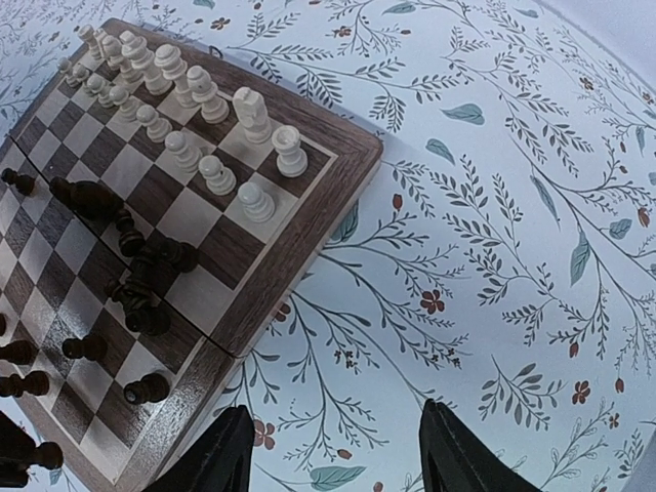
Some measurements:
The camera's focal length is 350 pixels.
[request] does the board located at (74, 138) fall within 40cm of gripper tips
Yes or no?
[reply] yes
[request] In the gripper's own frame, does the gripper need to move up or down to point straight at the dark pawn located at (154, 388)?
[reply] down
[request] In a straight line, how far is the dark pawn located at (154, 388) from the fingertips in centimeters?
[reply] 11.0cm
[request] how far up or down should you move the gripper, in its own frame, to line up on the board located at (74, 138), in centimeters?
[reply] up 7.1cm
